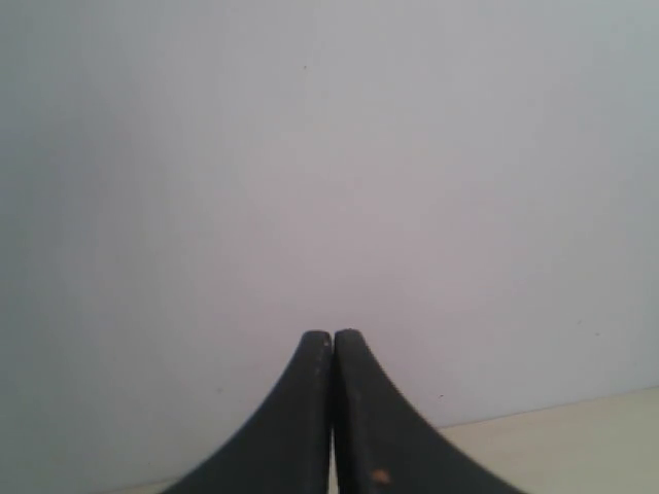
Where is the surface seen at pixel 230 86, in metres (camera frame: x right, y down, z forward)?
(-0.124, -0.177, 0.648)

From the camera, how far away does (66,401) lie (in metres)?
0.789

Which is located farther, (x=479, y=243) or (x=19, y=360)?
(x=19, y=360)

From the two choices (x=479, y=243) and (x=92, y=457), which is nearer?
(x=479, y=243)

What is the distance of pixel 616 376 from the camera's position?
0.648 meters

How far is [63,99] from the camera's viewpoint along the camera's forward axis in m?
0.683

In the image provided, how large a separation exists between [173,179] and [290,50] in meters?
0.229

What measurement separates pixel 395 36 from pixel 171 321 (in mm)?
489

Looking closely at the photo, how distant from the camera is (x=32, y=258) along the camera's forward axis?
74.5 centimetres

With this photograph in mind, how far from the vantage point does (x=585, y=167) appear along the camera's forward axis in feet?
1.993

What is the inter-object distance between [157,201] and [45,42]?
0.248 meters

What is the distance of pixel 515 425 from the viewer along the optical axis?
2.154 ft

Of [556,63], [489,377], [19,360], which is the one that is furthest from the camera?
[19,360]

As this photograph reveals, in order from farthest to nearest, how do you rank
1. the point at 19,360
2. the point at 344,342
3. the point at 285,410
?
the point at 19,360 > the point at 344,342 > the point at 285,410

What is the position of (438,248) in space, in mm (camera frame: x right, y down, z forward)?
(142, 29, 652)

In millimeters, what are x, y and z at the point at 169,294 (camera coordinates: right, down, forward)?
(-224, 97, 721)

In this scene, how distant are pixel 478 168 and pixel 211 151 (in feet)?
1.118

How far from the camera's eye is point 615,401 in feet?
2.110

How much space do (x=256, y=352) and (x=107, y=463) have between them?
1.046ft

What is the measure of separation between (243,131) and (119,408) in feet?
1.520

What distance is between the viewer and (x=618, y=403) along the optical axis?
25.03 inches

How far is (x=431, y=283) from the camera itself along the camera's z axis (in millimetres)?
663

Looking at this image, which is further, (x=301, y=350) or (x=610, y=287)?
(x=610, y=287)
